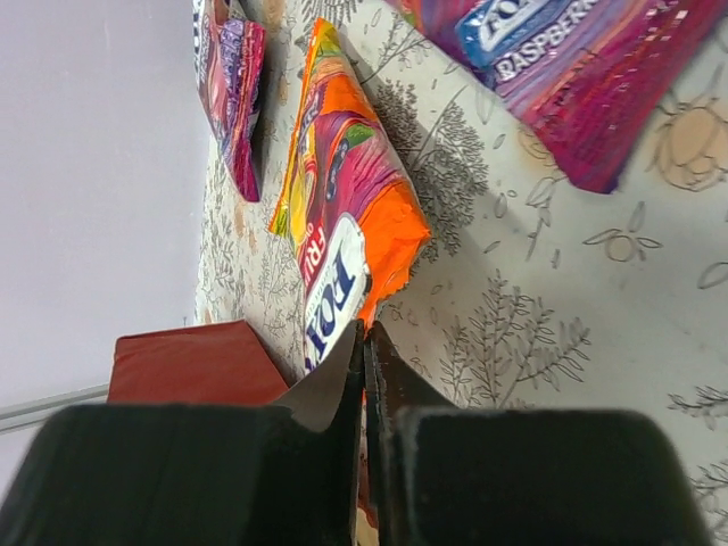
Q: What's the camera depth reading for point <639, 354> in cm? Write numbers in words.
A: Twelve centimetres
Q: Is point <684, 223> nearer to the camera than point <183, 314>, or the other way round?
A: Point <684, 223>
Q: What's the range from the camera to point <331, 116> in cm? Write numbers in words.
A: Eighteen centimetres
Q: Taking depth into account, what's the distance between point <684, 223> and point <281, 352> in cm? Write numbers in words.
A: Thirty centimetres
